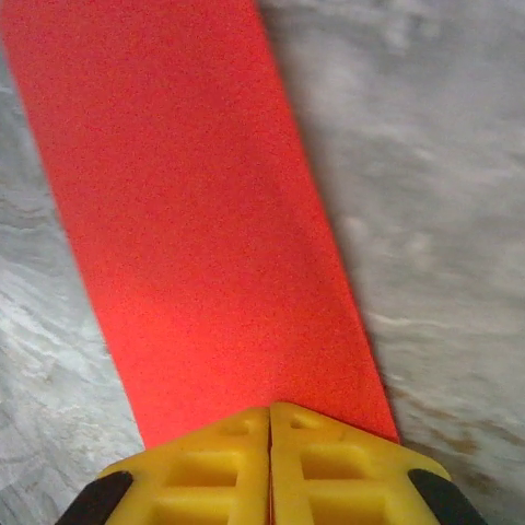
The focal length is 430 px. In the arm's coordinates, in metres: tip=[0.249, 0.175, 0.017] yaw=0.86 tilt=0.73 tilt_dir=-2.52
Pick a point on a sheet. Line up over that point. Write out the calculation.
Sheet: pixel (177, 219)
Spot straight below the gripper: (282, 416)
Gap right in the picture ≈ -0.029 m
Gap up in the picture ≈ 0.043 m
Picture right, in the arm's axes = (cos(yaw), sin(yaw)) = (cos(0.86), sin(0.86)) = (0.652, 0.758)
Picture up, in the arm's axes = (-sin(yaw), cos(yaw)) = (-0.758, 0.652)
Move = gap right × picture right + gap up × picture up = -0.029 × (0.652, 0.758) + 0.043 × (-0.758, 0.652) = (-0.052, 0.006) m
New position = tip + move = (0.249, 0.175) + (-0.052, 0.006) = (0.197, 0.181) m
Distance to move = √((-0.052)² + 0.006²) = 0.052 m
Lined up before moving (within 0.02 m)? 0.052 ≥ 0.02, so no
